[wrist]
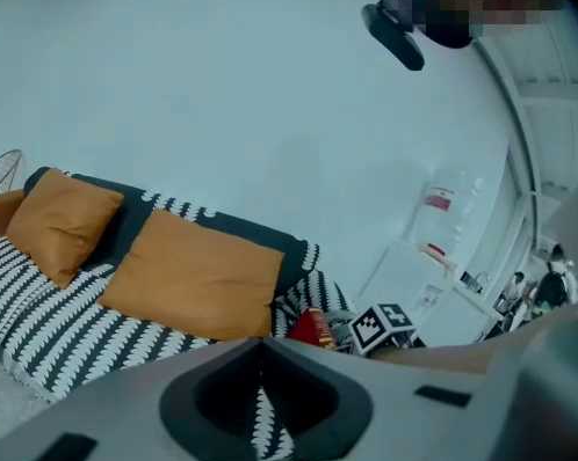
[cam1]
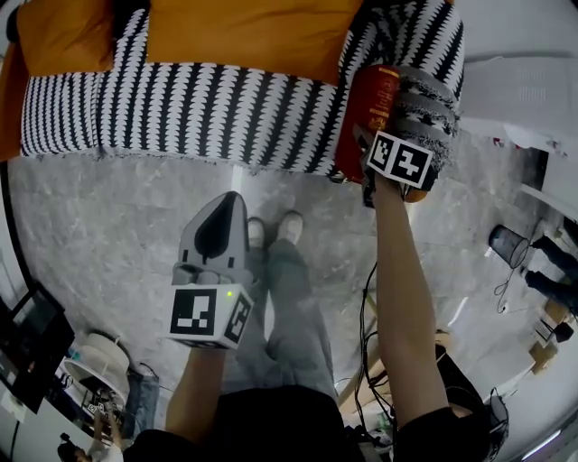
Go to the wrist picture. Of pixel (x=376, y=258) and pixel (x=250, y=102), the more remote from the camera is pixel (x=376, y=258).
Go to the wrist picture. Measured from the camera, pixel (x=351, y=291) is 94.5 centimetres away.
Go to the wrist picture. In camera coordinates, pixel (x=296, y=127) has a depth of 66.4 centimetres.
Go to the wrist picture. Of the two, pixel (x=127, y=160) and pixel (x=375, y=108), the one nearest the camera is pixel (x=127, y=160).
